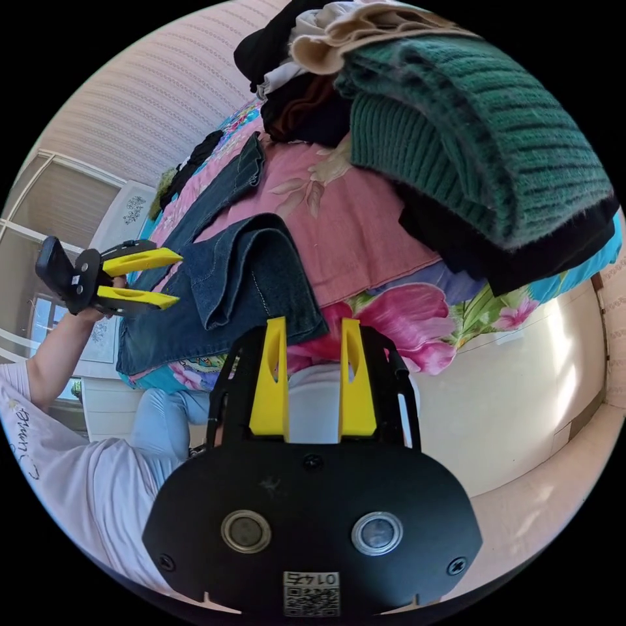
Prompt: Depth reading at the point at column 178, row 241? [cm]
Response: 40.2

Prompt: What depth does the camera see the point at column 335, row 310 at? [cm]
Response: 17.8

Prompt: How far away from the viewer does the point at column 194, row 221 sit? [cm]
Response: 35.1

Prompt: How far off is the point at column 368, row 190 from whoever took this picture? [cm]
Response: 15.2

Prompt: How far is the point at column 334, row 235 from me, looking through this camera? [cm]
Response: 17.2

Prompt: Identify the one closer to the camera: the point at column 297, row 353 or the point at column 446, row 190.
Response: point at column 446, row 190

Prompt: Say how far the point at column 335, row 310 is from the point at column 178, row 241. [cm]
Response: 50.4

